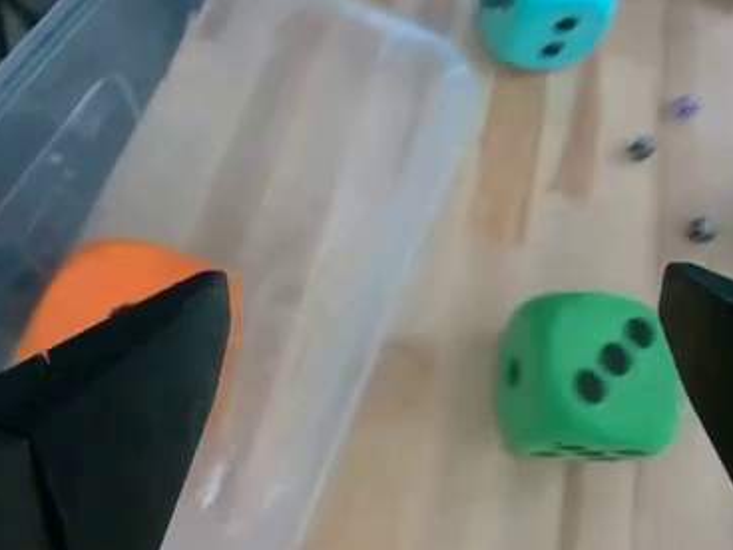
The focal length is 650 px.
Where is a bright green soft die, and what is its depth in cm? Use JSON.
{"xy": [590, 387], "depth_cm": 32.3}
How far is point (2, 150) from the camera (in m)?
0.27
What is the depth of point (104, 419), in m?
0.07
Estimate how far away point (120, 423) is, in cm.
7.3
